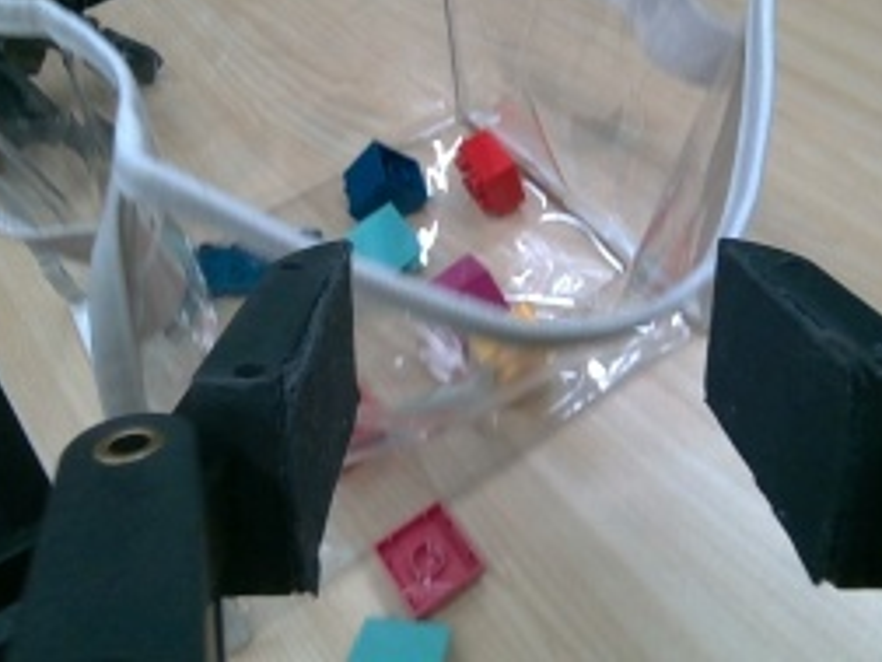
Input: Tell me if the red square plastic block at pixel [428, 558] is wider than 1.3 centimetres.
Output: Yes.
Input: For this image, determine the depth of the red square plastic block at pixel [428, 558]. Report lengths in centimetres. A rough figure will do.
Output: Roughly 29 centimetres from the viewpoint.
